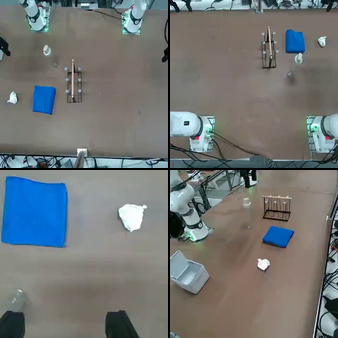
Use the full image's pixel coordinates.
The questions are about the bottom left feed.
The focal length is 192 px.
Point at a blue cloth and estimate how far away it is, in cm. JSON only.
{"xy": [35, 211], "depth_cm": 54.7}
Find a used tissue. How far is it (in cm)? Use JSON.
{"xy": [132, 217], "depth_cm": 54.9}
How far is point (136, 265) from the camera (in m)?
0.606
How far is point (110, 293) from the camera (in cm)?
61.9
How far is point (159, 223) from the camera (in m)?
0.588
